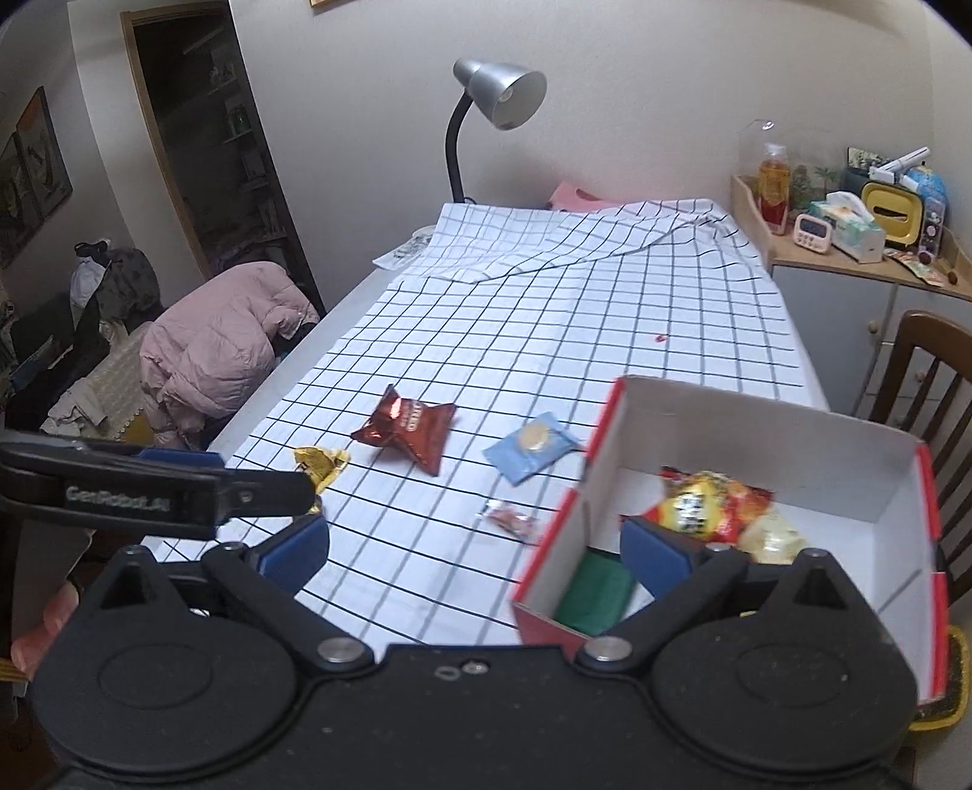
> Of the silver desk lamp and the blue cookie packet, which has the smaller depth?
The blue cookie packet.
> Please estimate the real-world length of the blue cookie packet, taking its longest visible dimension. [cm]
7.9 cm.
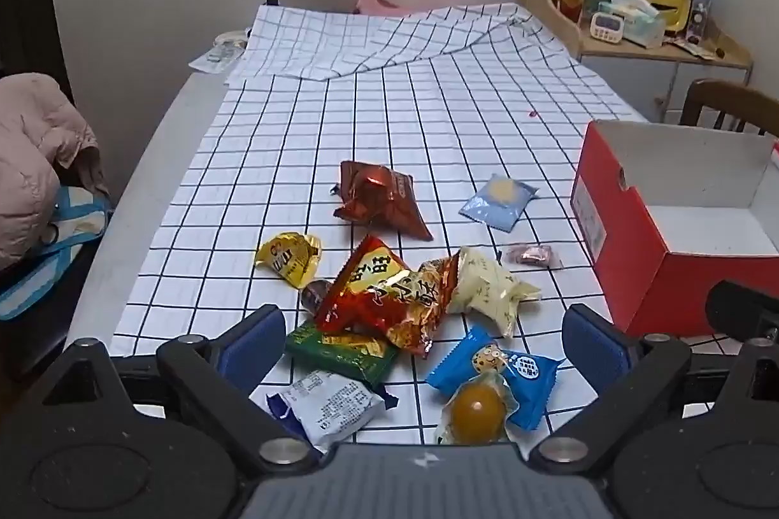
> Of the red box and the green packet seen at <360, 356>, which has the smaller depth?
The green packet.
